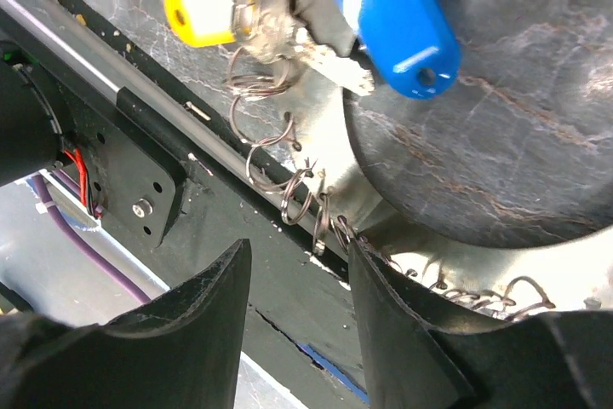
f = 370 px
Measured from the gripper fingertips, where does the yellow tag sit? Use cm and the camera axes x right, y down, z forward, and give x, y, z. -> (-3.6, -8.5, -1.9)
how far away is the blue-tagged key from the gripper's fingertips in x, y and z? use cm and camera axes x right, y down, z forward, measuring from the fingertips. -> (2.6, -6.0, -6.1)
